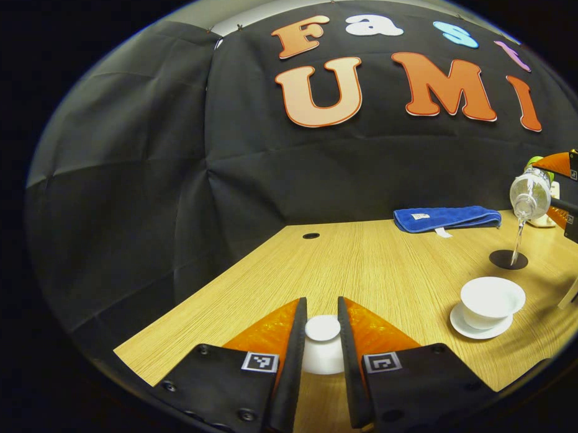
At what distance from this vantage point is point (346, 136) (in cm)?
59.1

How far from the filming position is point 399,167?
0.56 m

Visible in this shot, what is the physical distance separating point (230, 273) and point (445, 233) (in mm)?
586

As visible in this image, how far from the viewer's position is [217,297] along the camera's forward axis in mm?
326

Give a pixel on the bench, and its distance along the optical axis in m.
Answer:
(369,263), 0.386 m

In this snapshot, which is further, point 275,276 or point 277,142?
point 277,142

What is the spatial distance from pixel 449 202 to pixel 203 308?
0.77m

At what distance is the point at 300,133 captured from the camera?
0.63 metres

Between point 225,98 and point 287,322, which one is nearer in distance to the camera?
point 287,322

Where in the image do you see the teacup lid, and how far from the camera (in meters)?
[323, 329], 0.102 meters

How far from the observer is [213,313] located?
0.28m

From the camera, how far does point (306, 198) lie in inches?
28.09

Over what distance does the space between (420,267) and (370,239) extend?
0.21 metres

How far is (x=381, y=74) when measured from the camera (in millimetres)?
453

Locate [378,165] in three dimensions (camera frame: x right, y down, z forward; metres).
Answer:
(0.289, -0.194, 0.586)

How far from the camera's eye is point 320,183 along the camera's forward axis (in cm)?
67.8

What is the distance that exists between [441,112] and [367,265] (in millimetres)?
603

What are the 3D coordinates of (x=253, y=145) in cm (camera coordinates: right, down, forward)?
(-13.7, -29.2, 67.8)

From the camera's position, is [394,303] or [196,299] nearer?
[394,303]

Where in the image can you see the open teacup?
(492, 300)
